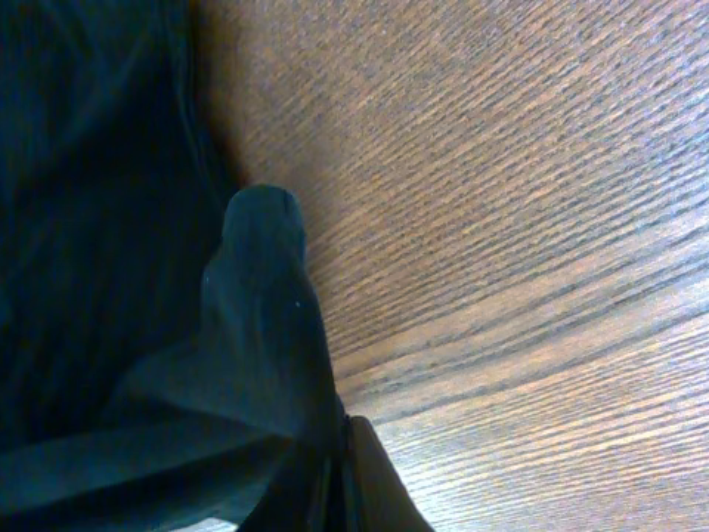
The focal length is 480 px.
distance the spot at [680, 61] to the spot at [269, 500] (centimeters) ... 12.1
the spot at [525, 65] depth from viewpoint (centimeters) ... 11.7
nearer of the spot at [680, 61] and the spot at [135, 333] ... spot at [680, 61]
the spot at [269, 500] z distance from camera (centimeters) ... 6.1
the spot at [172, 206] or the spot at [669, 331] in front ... spot at [669, 331]
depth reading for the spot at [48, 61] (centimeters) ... 16.2
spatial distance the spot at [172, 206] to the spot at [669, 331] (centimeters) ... 15.6
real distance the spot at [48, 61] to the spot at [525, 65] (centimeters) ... 15.7
